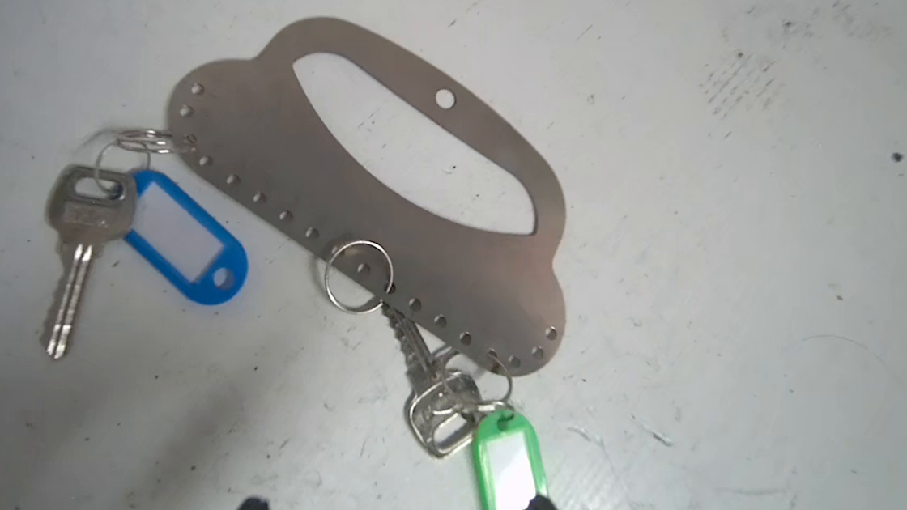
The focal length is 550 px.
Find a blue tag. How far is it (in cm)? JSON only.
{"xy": [202, 260], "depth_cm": 17.3}
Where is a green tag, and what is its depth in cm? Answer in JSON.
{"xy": [510, 469], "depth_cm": 17.7}
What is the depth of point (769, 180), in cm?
23.4
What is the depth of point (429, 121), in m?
0.204
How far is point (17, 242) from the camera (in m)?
0.162
